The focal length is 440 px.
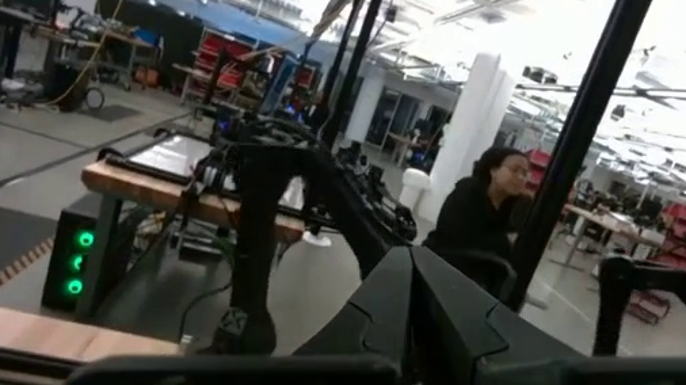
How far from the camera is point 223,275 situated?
2.525 meters

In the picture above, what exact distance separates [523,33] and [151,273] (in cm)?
437.2

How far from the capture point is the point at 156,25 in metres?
5.415

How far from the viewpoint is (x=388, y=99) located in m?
5.260

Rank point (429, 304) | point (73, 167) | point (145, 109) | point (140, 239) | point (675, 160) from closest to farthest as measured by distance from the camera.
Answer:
1. point (429, 304)
2. point (140, 239)
3. point (73, 167)
4. point (675, 160)
5. point (145, 109)

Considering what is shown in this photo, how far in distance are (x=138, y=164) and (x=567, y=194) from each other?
153.3 cm

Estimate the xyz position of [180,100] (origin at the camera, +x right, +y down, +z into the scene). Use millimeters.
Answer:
(-1965, -1118, 5491)

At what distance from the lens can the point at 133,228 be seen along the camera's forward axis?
2077mm

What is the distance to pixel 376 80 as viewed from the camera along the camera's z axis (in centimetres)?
526.8

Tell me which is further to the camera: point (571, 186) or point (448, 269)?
point (571, 186)

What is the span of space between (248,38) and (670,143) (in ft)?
16.165

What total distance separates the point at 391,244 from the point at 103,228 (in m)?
1.461

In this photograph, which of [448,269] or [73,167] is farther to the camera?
[73,167]

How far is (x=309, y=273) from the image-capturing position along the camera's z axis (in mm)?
3422

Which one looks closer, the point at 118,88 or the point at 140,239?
the point at 140,239

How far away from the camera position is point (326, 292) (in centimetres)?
320.5

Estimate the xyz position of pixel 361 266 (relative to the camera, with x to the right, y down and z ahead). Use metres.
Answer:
(0.022, 0.086, 0.510)

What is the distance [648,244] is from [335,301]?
398.1 centimetres

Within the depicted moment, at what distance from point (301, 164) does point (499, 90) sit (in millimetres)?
4531

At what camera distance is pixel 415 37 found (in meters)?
5.094

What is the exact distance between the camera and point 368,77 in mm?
5287

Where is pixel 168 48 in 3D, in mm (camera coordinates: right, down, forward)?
(-2102, -1753, 5458)

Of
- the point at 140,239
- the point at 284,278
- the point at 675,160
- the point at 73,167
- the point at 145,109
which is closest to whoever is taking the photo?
the point at 140,239
